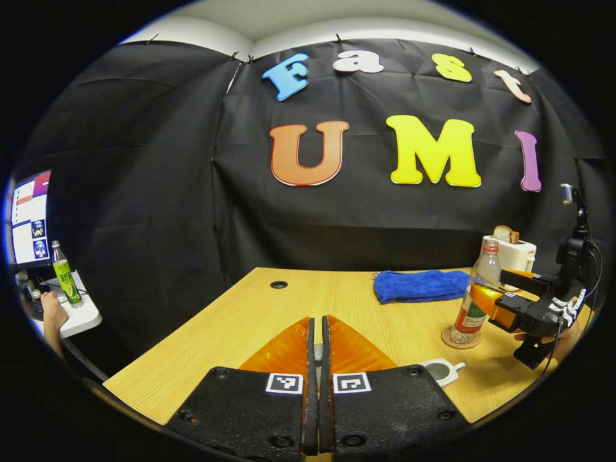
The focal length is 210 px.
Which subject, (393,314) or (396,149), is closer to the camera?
(393,314)

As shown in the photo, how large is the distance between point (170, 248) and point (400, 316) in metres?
0.753

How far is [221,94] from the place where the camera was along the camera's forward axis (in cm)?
71.7

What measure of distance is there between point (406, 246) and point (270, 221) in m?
0.485

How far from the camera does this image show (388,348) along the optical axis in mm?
282

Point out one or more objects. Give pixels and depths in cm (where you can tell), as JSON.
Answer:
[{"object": "white teapot", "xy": [441, 371]}, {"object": "blue cloth", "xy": [421, 285], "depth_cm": 47.0}, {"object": "green bottle", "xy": [65, 274]}, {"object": "monitor", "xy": [31, 218]}, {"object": "coaster", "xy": [447, 339], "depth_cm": 26.1}]

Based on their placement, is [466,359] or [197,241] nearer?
[466,359]

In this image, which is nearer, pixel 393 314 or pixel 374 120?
pixel 393 314

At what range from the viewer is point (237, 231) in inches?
31.46

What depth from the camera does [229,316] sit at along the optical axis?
1.272 feet

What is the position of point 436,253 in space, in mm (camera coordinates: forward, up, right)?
(596, -87, 436)

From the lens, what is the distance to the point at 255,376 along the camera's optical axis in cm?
6.4

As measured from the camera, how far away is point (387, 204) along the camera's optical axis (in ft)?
2.040

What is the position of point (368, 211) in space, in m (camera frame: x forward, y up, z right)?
(0.639, 0.073, 0.195)

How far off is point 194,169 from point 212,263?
0.430 meters

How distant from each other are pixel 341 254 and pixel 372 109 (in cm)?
61.9

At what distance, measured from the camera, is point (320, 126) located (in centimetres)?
67.6

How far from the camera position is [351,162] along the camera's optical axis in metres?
0.651
